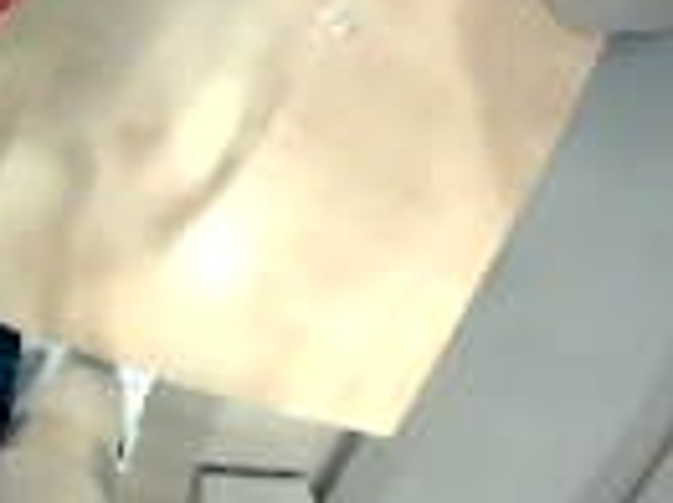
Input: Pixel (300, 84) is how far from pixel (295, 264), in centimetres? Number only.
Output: 15.5
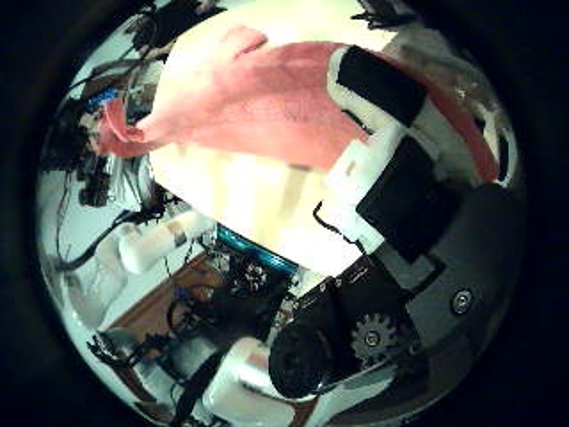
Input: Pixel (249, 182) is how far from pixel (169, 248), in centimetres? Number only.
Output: 31.4
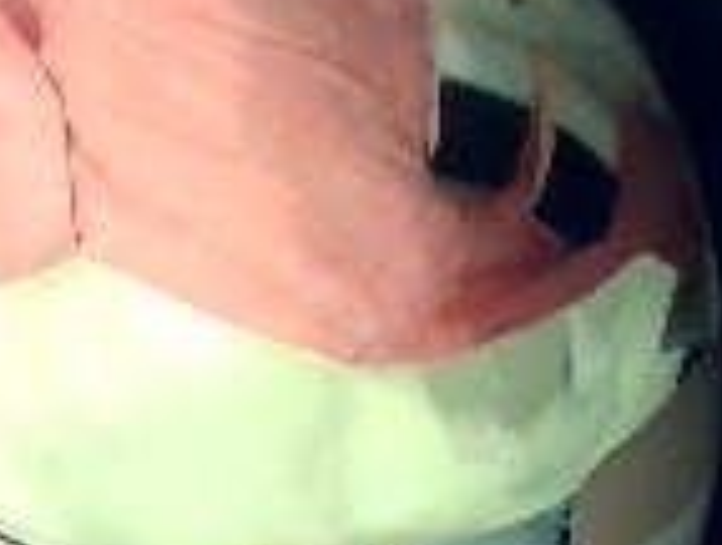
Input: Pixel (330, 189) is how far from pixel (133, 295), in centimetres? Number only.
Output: 8.4
